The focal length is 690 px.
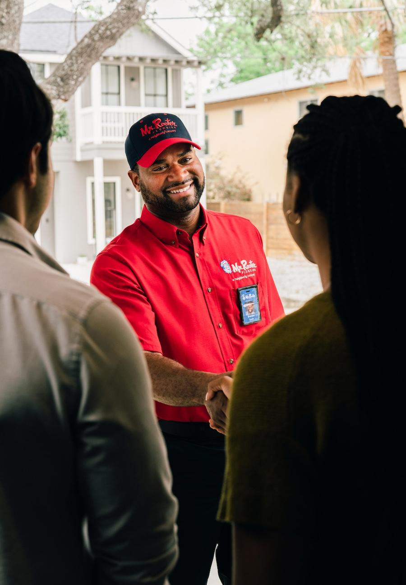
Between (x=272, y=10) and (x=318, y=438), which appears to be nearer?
(x=318, y=438)

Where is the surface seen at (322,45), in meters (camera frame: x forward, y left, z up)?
(12.52, -2.15, 4.46)

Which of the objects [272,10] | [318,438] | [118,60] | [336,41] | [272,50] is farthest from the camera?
[272,50]

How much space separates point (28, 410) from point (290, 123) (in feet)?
67.4

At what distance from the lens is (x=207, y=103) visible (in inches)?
923

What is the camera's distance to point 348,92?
18.1 metres

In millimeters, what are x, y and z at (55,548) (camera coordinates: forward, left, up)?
(1012, 215, -373)

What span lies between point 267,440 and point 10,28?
562 cm

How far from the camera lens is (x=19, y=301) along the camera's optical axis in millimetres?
968

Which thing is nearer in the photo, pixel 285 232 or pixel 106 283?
pixel 106 283

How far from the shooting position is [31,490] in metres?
0.99

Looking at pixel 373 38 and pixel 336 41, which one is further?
pixel 373 38

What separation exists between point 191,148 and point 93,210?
14824mm

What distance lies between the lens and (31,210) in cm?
109

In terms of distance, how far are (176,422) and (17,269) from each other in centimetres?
122

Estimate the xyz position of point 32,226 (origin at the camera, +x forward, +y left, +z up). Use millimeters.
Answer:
(1123, 275, 107)

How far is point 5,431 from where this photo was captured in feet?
3.17

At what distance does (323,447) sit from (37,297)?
1.46 feet

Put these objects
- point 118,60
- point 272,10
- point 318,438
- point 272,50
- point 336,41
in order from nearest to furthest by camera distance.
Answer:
point 318,438
point 272,10
point 336,41
point 118,60
point 272,50

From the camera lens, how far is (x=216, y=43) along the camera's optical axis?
25.6 m

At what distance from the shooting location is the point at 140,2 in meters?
7.34

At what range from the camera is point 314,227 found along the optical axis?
1.05 metres

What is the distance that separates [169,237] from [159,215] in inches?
4.1
